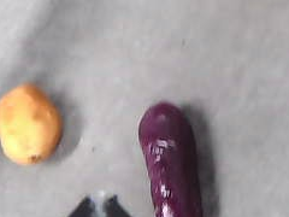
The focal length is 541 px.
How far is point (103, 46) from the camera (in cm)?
58.5
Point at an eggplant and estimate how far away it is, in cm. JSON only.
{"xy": [172, 185], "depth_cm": 42.3}
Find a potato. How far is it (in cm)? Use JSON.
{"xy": [28, 123], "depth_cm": 52.3}
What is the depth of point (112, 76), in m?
0.557
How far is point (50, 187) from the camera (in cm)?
53.9
